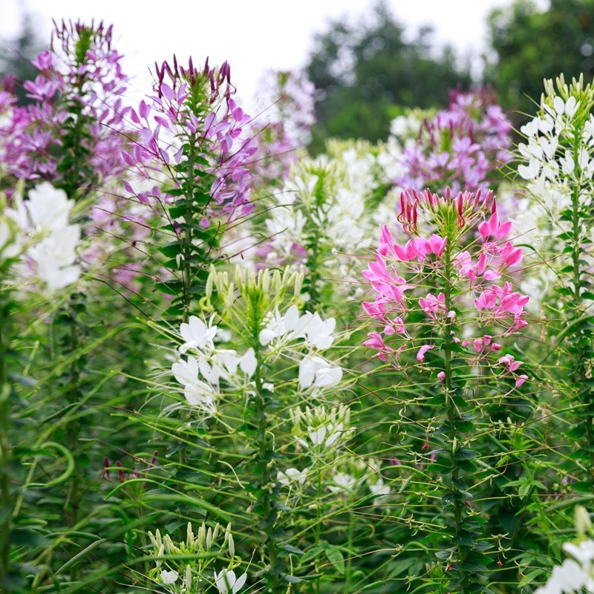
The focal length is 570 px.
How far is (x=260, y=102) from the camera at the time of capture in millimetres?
2168

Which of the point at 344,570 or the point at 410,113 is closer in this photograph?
the point at 344,570

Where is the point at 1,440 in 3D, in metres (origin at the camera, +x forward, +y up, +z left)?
(1.04, -0.26, 0.54)

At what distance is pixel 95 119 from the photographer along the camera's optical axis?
7.97 ft

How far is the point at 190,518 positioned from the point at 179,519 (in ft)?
0.57

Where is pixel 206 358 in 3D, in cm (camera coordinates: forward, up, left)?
(138, -15, 22)

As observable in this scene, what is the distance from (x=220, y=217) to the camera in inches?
84.7

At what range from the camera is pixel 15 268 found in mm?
1203

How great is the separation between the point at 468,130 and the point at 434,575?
2.73 meters

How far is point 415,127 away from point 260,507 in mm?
4021

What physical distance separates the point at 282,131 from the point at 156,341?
2.57 metres

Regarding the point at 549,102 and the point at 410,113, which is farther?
the point at 410,113

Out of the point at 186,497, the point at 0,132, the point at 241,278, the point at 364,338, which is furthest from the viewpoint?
the point at 0,132

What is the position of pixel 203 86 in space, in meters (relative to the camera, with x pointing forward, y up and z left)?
(1.88, 0.70, 0.31)

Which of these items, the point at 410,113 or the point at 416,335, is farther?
the point at 410,113

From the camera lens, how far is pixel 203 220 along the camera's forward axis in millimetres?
1870

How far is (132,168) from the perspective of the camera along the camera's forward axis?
2.18 meters

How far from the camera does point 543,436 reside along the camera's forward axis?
208 cm

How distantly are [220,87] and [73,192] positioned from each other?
96cm

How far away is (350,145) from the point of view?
4.98m

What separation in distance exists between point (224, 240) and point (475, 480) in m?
1.77

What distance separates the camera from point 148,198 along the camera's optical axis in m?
2.08

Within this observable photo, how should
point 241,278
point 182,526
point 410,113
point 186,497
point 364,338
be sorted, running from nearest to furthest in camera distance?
point 186,497, point 241,278, point 182,526, point 364,338, point 410,113
